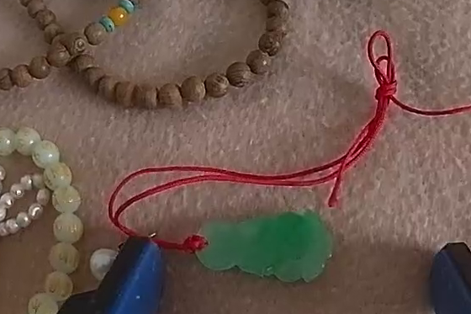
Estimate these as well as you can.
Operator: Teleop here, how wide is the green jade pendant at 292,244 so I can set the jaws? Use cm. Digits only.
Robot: 1.4
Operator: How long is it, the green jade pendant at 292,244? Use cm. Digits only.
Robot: 3.2
